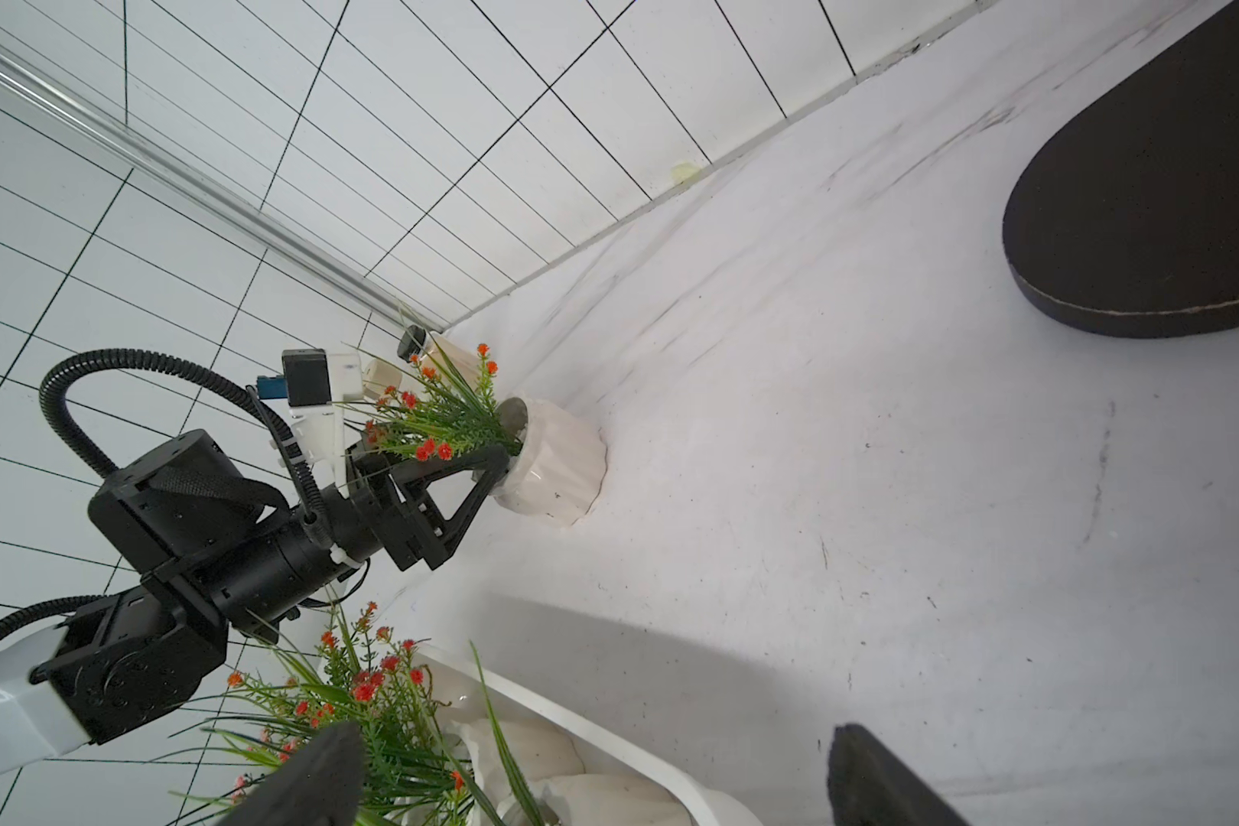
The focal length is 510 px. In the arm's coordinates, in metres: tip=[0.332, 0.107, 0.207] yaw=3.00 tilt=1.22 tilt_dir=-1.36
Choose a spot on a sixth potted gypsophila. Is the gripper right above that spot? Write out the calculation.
Sixth potted gypsophila: pixel (437, 422)
Going straight down, the gripper lands at: (920, 808)
Gap right in the picture ≈ -0.218 m
Gap up in the picture ≈ 0.228 m
Picture right, in the arm's axes = (cos(yaw), sin(yaw)) = (cos(3.00), sin(3.00)) = (-0.990, 0.141)
Picture up, in the arm's axes = (-sin(yaw), cos(yaw)) = (-0.141, -0.990)
Move = gap right · picture right + gap up · picture up = -0.218 · (-0.990, 0.141) + 0.228 · (-0.141, -0.990) = (0.184, -0.256) m
Target = tip + move = (0.332, 0.107) + (0.184, -0.256) = (0.516, -0.149) m
Distance to move = √(0.184² + (-0.256)²) = 0.315 m
Lined up (within 0.02 m)? 0.315 ≥ 0.02, so no
